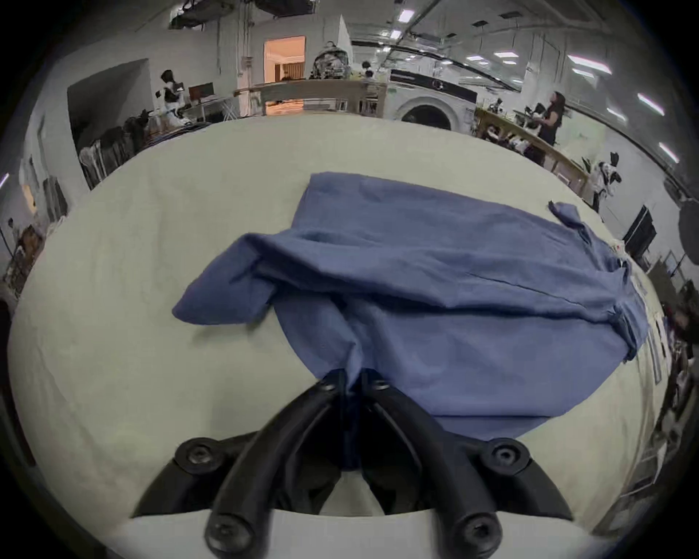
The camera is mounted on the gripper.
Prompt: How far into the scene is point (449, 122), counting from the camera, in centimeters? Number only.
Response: 100.3

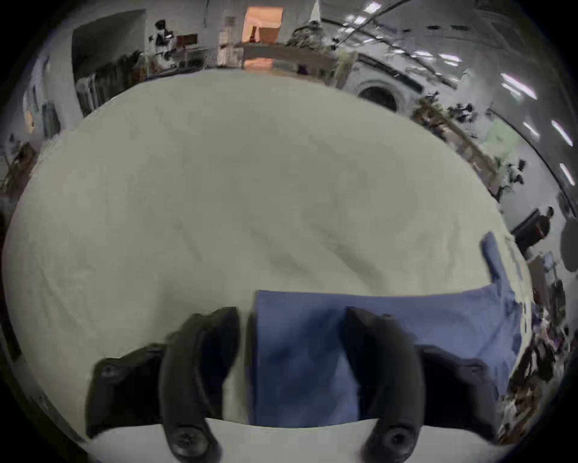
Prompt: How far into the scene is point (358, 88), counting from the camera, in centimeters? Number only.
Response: 91.1

